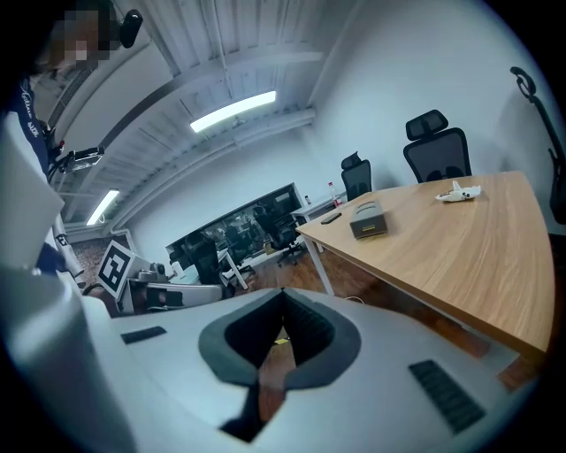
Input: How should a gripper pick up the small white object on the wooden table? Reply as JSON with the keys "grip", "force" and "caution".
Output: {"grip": "close the jaws around its main body", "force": "gentle", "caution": "avoid pulling on the thin parts that stick out"}
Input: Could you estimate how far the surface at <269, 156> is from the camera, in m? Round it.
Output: 2.8
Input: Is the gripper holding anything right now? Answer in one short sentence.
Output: No, the gripper doesn't appear to be holding anything.
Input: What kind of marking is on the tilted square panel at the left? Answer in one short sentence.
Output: It has a blocky black and white pattern, like a fiducial marker.
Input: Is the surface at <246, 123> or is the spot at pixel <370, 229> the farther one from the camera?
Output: surface at <246, 123>
